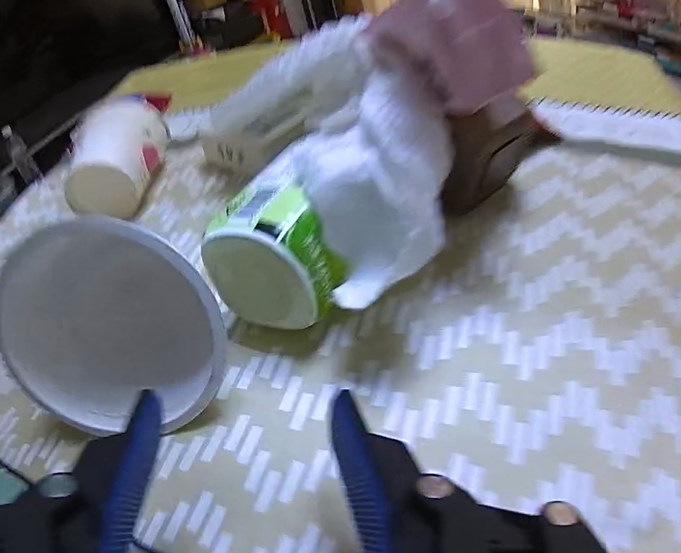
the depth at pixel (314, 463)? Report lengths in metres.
0.150 metres.
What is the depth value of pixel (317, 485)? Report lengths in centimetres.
14.4 centimetres.
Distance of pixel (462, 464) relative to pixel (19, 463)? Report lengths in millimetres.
197 millimetres.
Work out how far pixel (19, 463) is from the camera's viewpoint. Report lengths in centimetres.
15.7 centimetres.
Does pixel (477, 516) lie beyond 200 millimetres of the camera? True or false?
False.
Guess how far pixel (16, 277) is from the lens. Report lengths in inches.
5.4 inches.
